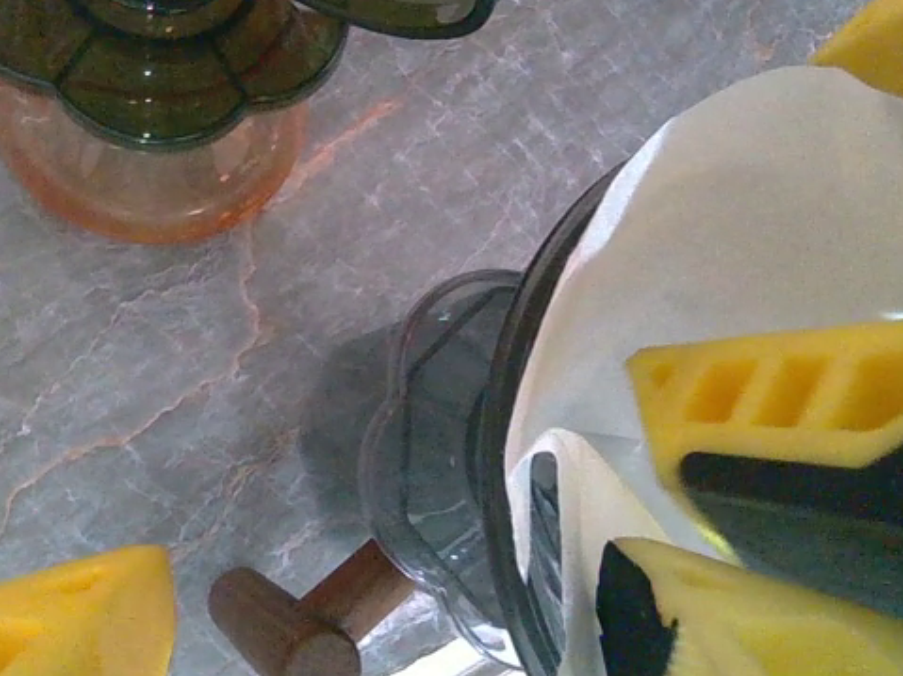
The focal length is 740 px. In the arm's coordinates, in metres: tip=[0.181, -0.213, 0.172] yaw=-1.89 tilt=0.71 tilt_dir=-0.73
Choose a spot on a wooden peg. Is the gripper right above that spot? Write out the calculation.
Wooden peg: pixel (287, 637)
Spot straight below the gripper: (234, 498)
Gap right in the picture ~ 0.003 m
Gap up in the picture ~ -0.025 m
Picture right, in the arm's axes = (cos(yaw), sin(yaw)) = (cos(-1.89), sin(-1.89)) = (-0.314, -0.949)
Picture up, in the arm's axes = (-sin(yaw), cos(yaw)) = (0.949, -0.314)
Move = gap right * picture right + gap up * picture up = 0.003 * (-0.314, -0.949) + (-0.025) * (0.949, -0.314) = (-0.025, 0.005) m
Target = tip + move = (0.181, -0.213) + (-0.025, 0.005) = (0.156, -0.208) m
Length of the move = sqrt((-0.025)**2 + 0.005**2) = 0.025 m
Lined up (within 0.02 m)? 0.025 >= 0.02, so no
